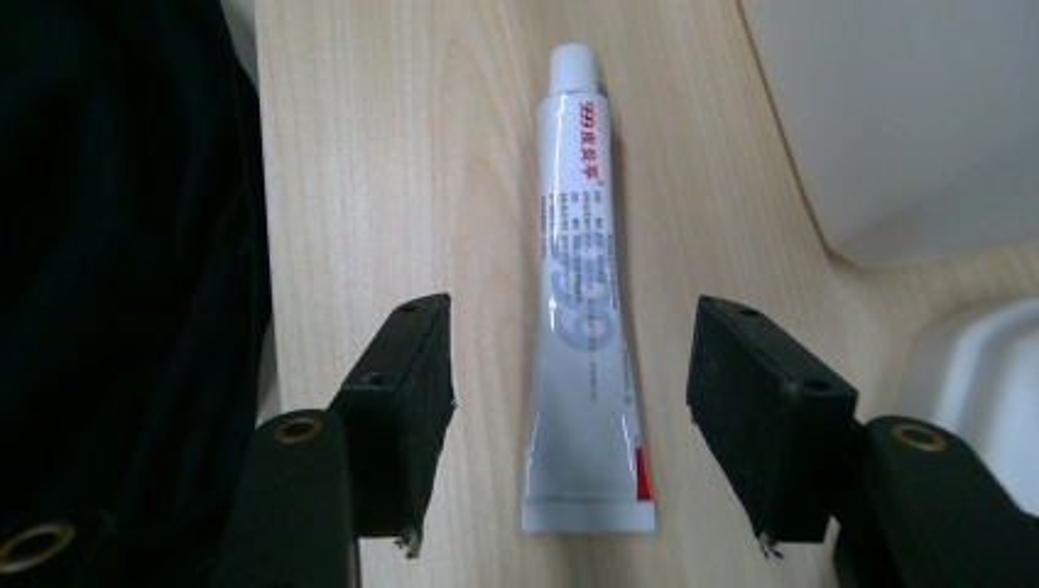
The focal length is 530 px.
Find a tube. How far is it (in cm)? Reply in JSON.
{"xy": [586, 295], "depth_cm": 14.1}
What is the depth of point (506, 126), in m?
0.171
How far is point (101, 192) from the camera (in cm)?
20.0
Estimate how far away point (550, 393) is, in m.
0.141
